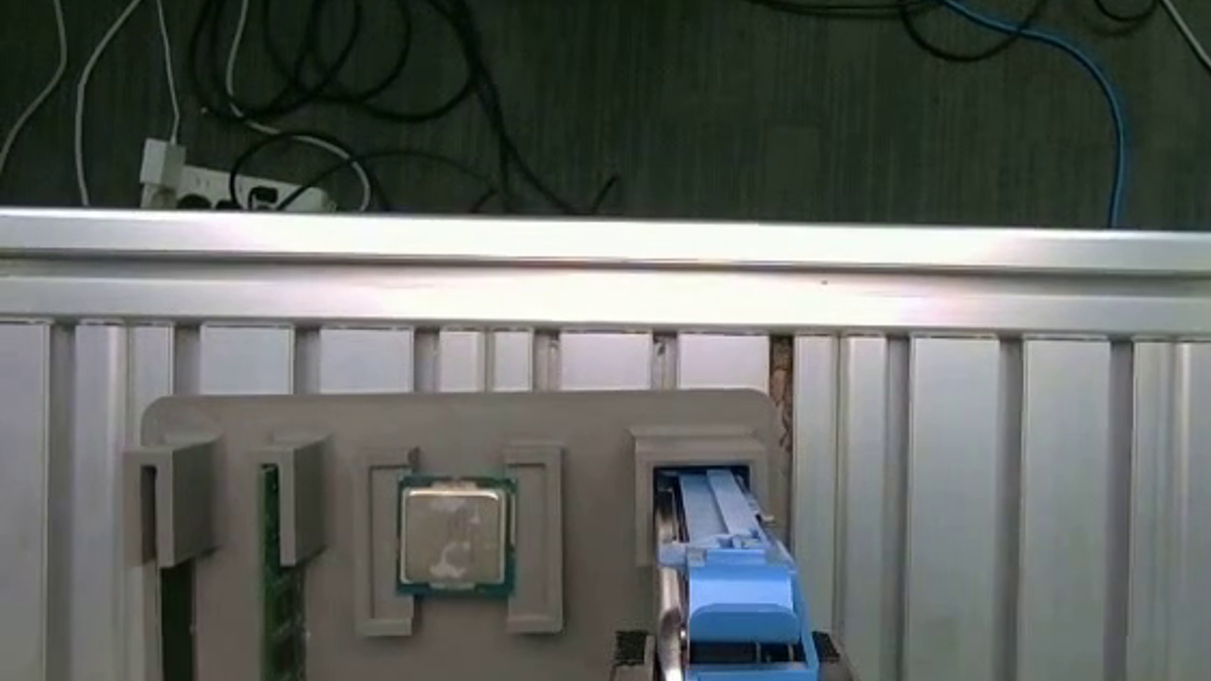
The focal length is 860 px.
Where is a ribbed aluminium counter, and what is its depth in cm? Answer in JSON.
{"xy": [1078, 522], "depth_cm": 29.7}
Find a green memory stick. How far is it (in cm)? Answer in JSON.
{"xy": [270, 628], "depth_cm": 25.2}
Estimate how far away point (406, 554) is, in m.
0.266
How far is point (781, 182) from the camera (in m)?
1.141
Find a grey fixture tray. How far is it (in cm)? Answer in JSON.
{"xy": [240, 423], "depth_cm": 27.5}
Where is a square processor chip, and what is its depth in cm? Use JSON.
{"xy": [455, 535], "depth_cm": 26.6}
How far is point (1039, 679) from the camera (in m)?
0.296
